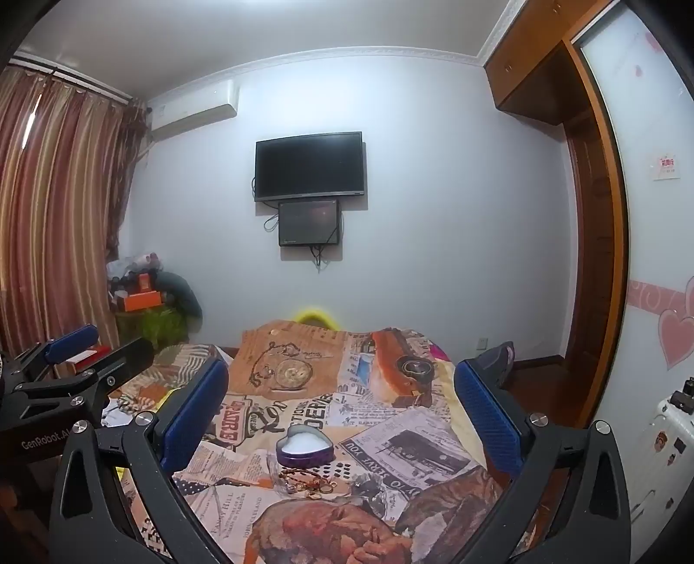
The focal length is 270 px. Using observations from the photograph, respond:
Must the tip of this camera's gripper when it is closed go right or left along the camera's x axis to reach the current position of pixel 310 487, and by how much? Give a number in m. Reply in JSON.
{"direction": "left", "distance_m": 0.045}

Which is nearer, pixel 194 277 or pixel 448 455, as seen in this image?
pixel 448 455

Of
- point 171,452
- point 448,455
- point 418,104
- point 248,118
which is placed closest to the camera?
point 171,452

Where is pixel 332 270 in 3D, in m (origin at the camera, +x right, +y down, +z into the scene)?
(-0.041, -0.112, 1.750)

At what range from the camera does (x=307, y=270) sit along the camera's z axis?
5.793 feet

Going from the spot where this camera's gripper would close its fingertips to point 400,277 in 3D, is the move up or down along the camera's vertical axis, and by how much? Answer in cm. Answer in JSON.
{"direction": "up", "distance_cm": 10.0}

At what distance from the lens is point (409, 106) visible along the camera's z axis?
1.526 metres

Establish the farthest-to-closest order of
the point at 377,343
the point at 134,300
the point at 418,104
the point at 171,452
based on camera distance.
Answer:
the point at 418,104 → the point at 134,300 → the point at 377,343 → the point at 171,452

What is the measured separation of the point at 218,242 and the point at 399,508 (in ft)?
6.249

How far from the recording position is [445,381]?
82.2 centimetres

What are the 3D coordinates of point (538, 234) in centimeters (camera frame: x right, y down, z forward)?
(148.1, -39.1, 156.0)

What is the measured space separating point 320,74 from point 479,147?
128.4 cm

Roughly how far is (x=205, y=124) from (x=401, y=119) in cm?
152.2

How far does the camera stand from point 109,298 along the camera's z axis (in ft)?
4.717

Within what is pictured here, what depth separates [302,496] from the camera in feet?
1.002

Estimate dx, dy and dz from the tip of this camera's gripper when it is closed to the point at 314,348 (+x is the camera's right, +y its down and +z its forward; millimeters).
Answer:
(-91, 191, 847)

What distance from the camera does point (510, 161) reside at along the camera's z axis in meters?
1.503

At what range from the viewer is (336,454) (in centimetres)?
42.4

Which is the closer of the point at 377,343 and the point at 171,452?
the point at 171,452

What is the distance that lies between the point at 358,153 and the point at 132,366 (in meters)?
1.666

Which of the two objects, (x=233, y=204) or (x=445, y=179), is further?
(x=233, y=204)

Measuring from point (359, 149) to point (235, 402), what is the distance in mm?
1550

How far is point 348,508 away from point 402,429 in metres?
0.252

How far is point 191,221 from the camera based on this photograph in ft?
5.872

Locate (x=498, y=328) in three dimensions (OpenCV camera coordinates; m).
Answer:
(1.172, 0.304, 1.700)

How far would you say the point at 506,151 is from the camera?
58.80 inches

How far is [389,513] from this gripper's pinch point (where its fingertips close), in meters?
0.311
